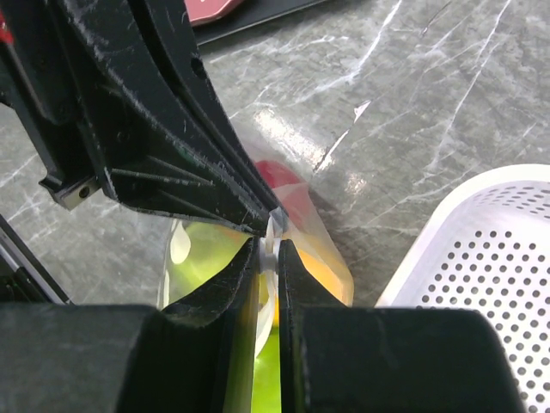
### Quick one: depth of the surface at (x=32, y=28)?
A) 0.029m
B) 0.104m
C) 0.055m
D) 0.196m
B

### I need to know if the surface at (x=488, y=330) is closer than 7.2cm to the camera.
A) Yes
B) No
A

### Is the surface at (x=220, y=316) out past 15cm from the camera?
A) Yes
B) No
B

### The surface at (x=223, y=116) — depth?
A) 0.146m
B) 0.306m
A

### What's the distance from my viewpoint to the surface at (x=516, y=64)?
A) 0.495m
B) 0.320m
B

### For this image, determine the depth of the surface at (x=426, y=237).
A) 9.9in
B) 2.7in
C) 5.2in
A

